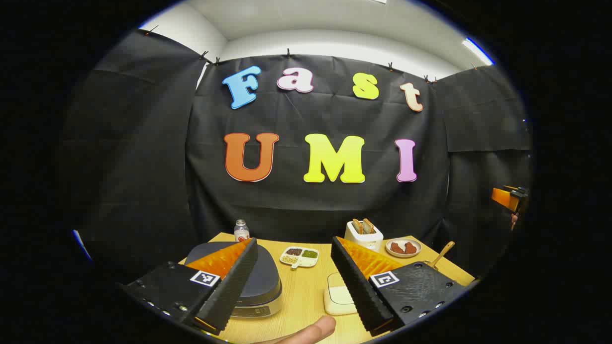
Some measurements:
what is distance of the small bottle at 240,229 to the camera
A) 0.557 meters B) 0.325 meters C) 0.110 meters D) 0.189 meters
A
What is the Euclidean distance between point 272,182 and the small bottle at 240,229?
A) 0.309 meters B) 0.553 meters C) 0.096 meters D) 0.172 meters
A
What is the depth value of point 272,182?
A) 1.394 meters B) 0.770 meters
B
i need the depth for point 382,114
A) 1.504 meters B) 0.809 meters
B
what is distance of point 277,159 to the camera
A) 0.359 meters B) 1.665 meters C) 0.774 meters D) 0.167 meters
C
